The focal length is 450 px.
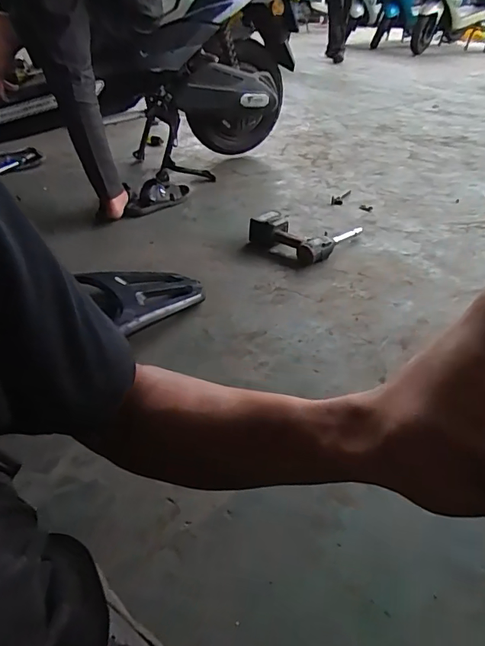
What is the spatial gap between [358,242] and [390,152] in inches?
38.17

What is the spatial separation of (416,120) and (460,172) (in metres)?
0.88

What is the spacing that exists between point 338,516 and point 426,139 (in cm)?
208.3

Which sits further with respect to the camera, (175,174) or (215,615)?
(175,174)

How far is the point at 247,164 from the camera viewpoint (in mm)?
1937

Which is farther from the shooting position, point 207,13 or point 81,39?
point 207,13

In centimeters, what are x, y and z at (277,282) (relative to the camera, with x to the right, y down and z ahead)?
(9.3, -10.7, 117.2)

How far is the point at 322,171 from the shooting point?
1.87 metres

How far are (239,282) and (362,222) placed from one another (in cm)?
52.8

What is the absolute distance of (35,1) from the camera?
3.930 ft

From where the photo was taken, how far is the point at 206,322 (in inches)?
41.77

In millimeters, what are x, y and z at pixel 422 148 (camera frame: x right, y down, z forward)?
(848, -823, 2104)

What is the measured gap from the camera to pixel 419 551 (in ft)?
2.03

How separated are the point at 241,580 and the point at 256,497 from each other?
0.12m

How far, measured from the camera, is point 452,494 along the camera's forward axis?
156 millimetres

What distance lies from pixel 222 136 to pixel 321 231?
0.77 metres

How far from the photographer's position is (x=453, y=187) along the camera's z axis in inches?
66.05

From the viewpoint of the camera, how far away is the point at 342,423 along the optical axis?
192mm

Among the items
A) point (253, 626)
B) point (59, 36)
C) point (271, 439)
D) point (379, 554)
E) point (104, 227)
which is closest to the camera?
point (271, 439)

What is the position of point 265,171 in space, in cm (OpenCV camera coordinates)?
(9.6, -63.1, 185.5)

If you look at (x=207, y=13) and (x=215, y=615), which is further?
(x=207, y=13)

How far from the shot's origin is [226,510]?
665 millimetres

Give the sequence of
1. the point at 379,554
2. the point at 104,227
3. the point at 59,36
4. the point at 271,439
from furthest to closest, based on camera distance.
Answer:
the point at 104,227
the point at 59,36
the point at 379,554
the point at 271,439
